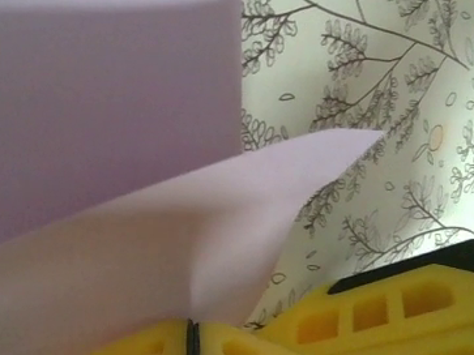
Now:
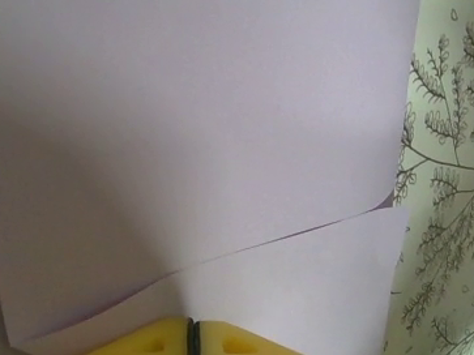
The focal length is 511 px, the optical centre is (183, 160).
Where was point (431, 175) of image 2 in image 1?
[322, 29]
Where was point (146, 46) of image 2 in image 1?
out of view
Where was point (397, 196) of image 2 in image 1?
[267, 48]
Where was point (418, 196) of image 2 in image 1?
[303, 54]
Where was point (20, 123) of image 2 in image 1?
out of view
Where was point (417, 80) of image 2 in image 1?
out of view
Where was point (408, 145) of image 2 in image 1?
out of view
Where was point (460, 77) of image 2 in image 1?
out of view
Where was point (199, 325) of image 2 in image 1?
on the gripper
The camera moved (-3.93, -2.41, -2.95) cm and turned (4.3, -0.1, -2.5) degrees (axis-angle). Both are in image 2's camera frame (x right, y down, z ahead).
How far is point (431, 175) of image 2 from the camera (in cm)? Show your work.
Match in image 1: (322, 29)
Lens distortion: small
Corrected for the turn = (322, 29) rotated by (-4.3, 0.1, 2.5) degrees = (325, 75)
Disparity in x = 325 - 431 = -106 px
Pixels from centre = 325 - 183 = 142 px
Depth = (focal length * move right - pixels from centre * move ahead) / disparity = (511 * (-3.93) - 142 * (-2.95)) / (-106) = (-2008.23 - (-418.9)) / (-106) = -1589.33 / (-106) = 15.0 cm
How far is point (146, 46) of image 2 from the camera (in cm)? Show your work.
Match in image 1: out of view, so can't triangulate
Depth by eye ≈ 8.0 cm
